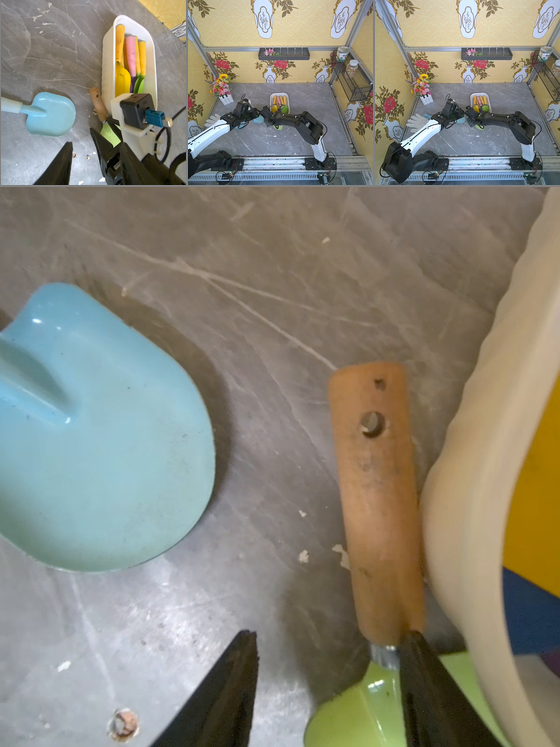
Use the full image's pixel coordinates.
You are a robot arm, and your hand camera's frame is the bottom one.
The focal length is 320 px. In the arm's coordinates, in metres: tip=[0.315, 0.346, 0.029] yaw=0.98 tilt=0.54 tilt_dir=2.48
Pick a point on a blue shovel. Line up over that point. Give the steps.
Blue shovel: at (70, 458)
Where the gripper would land: (322, 619)
Offset right in the picture ≈ -0.090 m
Offset up in the picture ≈ 0.054 m
Picture right, in the arm's axes = (cos(yaw), sin(yaw)) = (cos(0.98), sin(0.98)) = (0.557, 0.830)
Picture up, in the arm's axes = (-sin(yaw), cos(yaw)) = (-0.830, 0.557)
Move = offset right × picture right + offset up × picture up = -0.090 × (0.557, 0.830) + 0.054 × (-0.830, 0.557) = (-0.095, -0.045) m
Target = tip + move = (0.315, 0.346) + (-0.095, -0.045) = (0.220, 0.301) m
Distance to move = √((-0.095)² + (-0.045)²) = 0.105 m
Already lined up (within 0.02 m)? 0.105 ≥ 0.02, so no
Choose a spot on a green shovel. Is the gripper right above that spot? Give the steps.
Green shovel: at (380, 502)
Where the gripper would land: (322, 619)
Offset right in the picture ≈ 0.015 m
Offset up in the picture ≈ 0.041 m
Picture right, in the arm's axes = (cos(yaw), sin(yaw)) = (cos(0.98), sin(0.98)) = (0.557, 0.830)
Picture up, in the arm's axes = (-sin(yaw), cos(yaw)) = (-0.830, 0.557)
Move = offset right × picture right + offset up × picture up = 0.015 × (0.557, 0.830) + 0.041 × (-0.830, 0.557) = (-0.026, 0.035) m
Target = tip + move = (0.315, 0.346) + (-0.026, 0.035) = (0.289, 0.381) m
Distance to move = √((-0.026)² + 0.035²) = 0.044 m
Lined up (within 0.02 m)? 0.044 ≥ 0.02, so no
